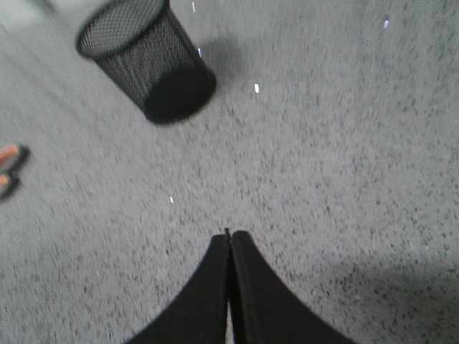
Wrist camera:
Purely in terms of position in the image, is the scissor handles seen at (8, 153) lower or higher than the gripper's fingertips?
higher
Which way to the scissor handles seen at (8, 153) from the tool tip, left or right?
left
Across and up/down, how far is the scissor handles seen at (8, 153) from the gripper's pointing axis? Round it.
left: 26 cm, down: 6 cm
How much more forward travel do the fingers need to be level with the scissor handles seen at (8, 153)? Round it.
30 cm
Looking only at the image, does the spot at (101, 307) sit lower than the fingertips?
yes
